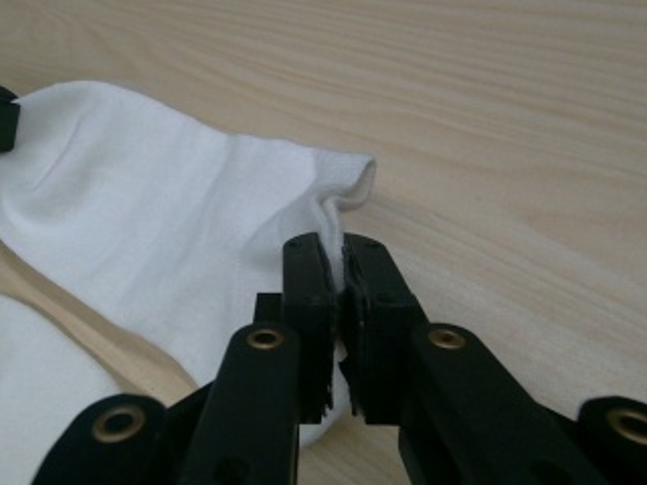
Camera-to-cuff located at <158, 233> range? [cm] Round it.

17 centimetres.

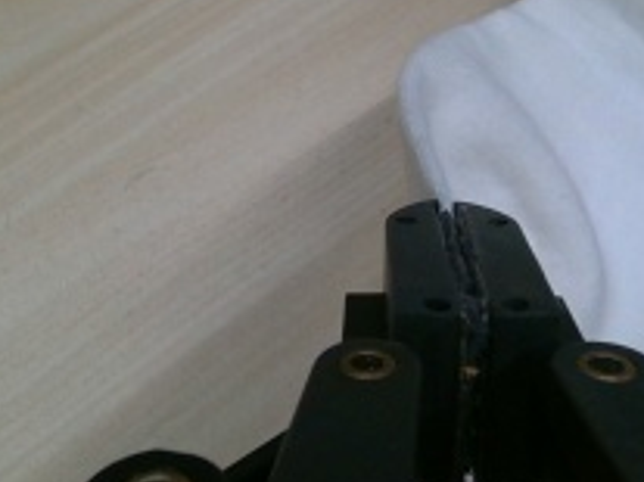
Camera-to-point at <210, 26> range? [cm] Round it.

20 centimetres.

